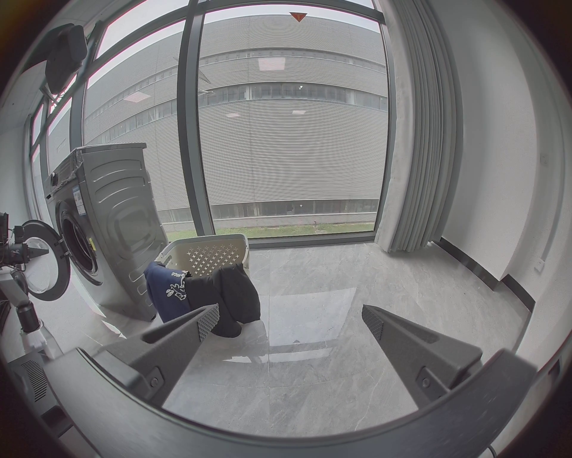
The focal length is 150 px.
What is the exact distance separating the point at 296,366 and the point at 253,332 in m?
0.242

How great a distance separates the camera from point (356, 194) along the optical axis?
1.191m

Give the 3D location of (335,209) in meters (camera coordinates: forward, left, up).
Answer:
(1.239, -0.406, 0.156)

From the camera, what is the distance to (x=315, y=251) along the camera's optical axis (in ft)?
3.889

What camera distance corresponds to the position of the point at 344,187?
115.3 centimetres

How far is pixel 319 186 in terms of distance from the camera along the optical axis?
1137mm

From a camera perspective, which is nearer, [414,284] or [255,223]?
[414,284]

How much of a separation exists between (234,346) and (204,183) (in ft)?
3.443

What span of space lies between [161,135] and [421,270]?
2.142m

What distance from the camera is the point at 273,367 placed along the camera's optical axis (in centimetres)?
46.3

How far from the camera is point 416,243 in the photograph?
1.039 m

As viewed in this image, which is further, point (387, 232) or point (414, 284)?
point (387, 232)

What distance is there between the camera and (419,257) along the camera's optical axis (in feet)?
3.345

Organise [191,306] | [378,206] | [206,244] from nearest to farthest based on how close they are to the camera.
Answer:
[191,306]
[206,244]
[378,206]

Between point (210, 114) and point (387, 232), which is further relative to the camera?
point (387, 232)

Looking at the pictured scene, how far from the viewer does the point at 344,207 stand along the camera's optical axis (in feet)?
4.062

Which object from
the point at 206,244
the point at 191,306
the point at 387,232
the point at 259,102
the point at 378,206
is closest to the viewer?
the point at 191,306

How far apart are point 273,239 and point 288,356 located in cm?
86.9

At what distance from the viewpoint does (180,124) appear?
72.4 centimetres

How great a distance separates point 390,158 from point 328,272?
3.277ft

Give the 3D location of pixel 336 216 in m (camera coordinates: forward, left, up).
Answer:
(1.266, -0.422, 0.104)

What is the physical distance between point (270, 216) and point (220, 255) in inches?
23.05

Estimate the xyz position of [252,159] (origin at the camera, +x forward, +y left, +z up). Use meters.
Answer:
(1.006, 0.233, 0.474)
